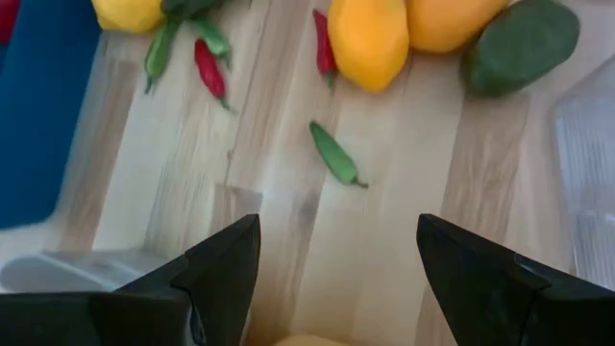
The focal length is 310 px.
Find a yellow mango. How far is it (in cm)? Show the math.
Pixel: (368, 23)
Endpoints: (332, 46), (408, 46)
Apparent size = 408 − 332 = 76 px
Physical size ≈ 5.0 cm
Depth = focal length × physical size ÷ apparent size = 310 × 5.0 ÷ 76 = 20.4 cm
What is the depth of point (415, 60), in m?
0.24
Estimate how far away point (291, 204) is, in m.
0.24
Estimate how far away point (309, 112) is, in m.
0.24
